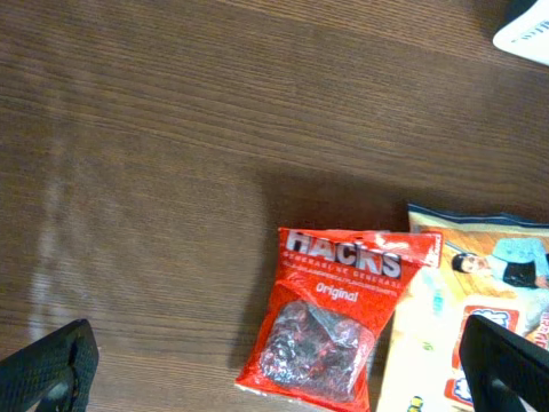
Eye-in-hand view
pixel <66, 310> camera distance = 29.6 cm
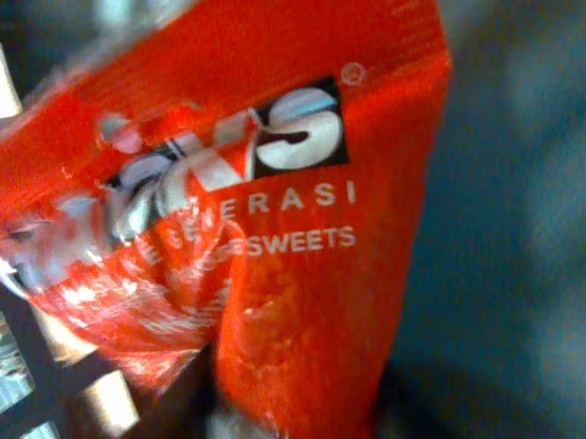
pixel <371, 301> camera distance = 6.7 cm
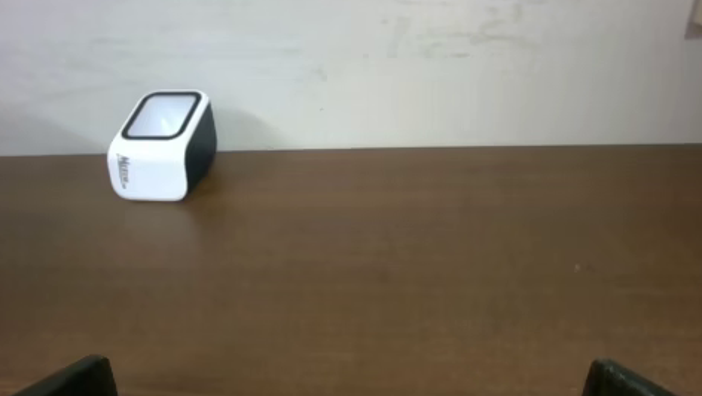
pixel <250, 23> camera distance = 57.7 cm
